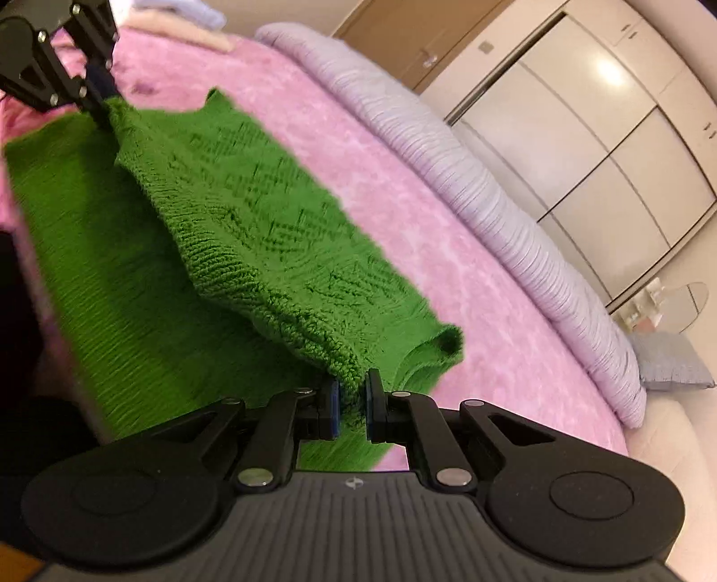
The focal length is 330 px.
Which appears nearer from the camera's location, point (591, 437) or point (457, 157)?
point (591, 437)

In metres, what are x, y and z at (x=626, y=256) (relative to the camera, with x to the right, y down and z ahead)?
(1.640, -0.258, 1.473)

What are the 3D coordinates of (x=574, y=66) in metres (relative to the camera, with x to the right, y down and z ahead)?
(1.370, -1.440, 1.308)

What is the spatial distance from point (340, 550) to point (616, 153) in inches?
91.99

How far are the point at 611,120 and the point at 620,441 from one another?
1881mm

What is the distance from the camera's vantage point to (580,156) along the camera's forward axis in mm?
1527

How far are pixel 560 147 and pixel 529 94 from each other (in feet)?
1.212

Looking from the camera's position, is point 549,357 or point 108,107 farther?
point 549,357

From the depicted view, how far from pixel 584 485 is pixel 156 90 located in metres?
0.539

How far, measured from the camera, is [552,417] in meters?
0.437

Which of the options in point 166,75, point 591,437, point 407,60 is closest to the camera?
point 166,75

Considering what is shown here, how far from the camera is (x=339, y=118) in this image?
77.0 centimetres

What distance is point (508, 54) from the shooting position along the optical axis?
1284 millimetres

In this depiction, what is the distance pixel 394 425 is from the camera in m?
0.089

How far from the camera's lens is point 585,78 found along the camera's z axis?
1.314 metres

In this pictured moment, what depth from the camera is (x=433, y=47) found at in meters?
1.369

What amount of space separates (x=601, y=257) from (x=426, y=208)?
5.192 feet

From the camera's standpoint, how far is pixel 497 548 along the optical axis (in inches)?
1.45

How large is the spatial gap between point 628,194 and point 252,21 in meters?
2.488

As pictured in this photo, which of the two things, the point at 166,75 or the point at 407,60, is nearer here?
the point at 166,75

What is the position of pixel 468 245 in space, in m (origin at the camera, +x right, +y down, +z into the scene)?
(0.259, -0.122, 0.708)

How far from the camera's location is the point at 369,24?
1355 millimetres

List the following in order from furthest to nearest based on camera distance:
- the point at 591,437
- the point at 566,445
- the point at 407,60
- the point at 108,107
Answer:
the point at 407,60 > the point at 591,437 > the point at 108,107 > the point at 566,445
